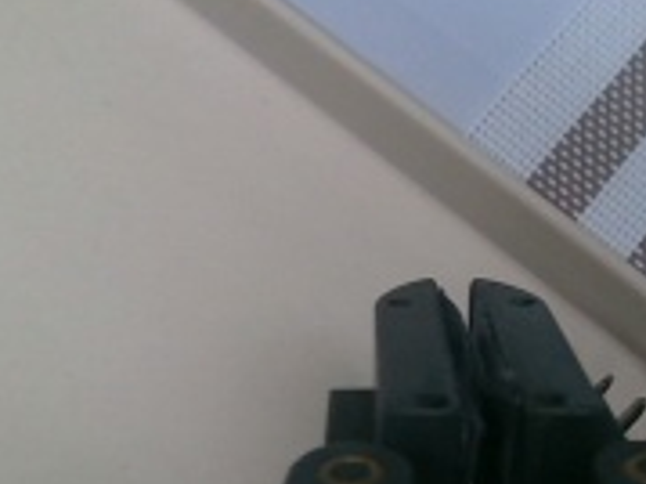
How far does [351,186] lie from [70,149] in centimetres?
5.3

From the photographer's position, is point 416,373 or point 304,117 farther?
point 304,117

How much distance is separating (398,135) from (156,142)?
0.149 feet

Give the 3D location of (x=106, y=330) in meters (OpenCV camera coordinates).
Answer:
(-0.038, 0.016, 0.142)

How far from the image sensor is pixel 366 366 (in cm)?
13.5

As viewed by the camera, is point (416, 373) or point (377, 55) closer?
point (416, 373)

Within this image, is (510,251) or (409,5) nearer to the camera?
(510,251)

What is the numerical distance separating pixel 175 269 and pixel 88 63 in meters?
0.044

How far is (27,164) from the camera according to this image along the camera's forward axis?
152 mm

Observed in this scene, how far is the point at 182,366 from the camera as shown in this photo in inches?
5.46

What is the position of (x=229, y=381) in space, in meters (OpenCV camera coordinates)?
(-0.016, 0.024, 0.137)

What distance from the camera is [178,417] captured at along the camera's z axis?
5.37 inches

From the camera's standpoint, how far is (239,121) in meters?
0.149

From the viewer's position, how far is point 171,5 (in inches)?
6.14

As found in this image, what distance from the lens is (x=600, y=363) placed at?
0.424 ft

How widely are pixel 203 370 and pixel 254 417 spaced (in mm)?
12

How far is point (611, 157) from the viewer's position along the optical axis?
0.472 ft
